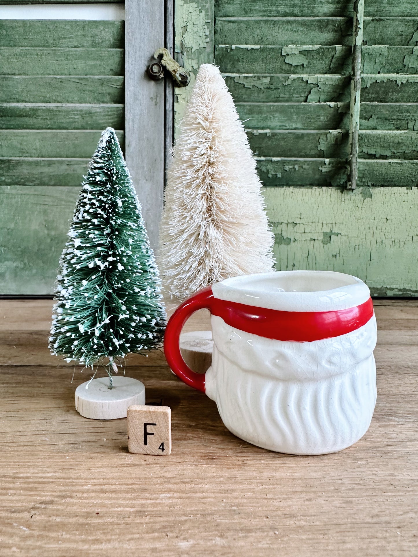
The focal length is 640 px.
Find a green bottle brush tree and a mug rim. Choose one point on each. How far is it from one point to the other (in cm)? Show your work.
Green bottle brush tree: at (107, 270), depth ≈ 33.4 cm
Mug rim: at (294, 298), depth ≈ 28.2 cm
Difference in the image plane ≈ 9.1 cm
Depth difference = 33.4 - 28.2 = 5.2 cm
Straight-line distance = √(difference in the image plane² + depth difference²) = √(9.1² + 5.2²) = 10.5 cm
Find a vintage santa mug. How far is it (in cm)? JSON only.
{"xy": [286, 357], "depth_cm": 28.1}
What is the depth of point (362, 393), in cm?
29.0
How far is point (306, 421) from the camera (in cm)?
28.3
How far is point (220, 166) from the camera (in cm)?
40.3
